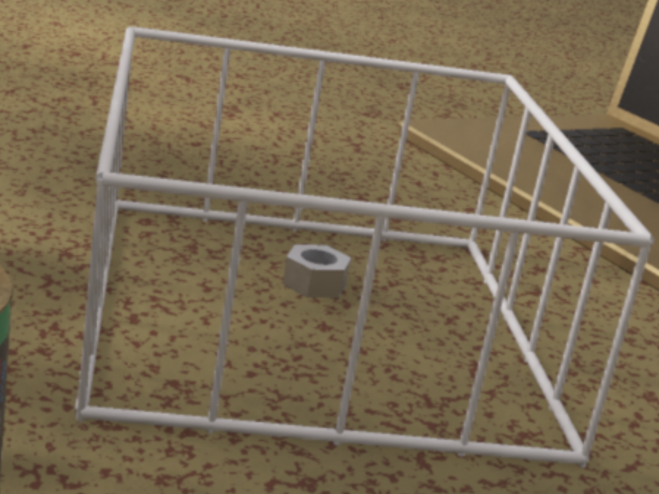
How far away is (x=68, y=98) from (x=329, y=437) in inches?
18.79

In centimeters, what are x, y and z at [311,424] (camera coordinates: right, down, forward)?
(-0.8, 7.8, 53.7)

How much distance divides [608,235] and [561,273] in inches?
10.02

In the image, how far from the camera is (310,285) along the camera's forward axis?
65.4 cm

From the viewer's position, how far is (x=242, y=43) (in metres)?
0.694

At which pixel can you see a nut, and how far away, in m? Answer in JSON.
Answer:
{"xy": [316, 271], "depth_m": 0.652}

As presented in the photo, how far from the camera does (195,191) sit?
471 mm

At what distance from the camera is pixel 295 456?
0.511m

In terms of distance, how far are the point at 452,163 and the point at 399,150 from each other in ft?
0.590

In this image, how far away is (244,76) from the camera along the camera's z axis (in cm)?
104.8

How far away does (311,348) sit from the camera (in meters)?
0.604

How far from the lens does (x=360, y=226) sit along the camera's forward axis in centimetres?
76.7

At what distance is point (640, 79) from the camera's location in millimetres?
1050

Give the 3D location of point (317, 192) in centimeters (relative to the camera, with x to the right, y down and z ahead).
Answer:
(-0.8, -3.6, 81.1)
